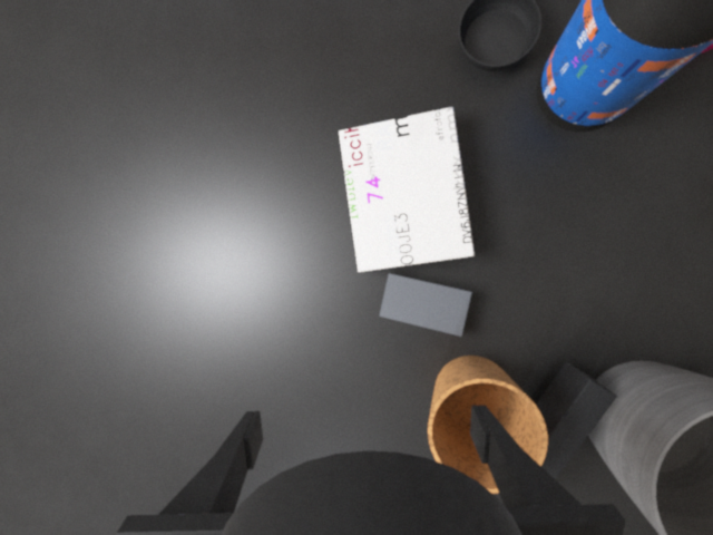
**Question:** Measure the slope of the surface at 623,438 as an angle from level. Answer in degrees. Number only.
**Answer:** 88

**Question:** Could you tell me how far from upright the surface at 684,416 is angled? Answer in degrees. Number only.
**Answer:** 0

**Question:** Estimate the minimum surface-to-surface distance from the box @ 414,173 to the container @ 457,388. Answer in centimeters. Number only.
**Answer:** 7

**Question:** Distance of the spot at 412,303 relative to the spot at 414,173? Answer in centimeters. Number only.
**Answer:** 10

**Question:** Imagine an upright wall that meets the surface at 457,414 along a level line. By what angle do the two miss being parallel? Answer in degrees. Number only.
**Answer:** 89

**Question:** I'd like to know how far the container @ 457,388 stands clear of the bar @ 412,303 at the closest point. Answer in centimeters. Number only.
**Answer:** 2

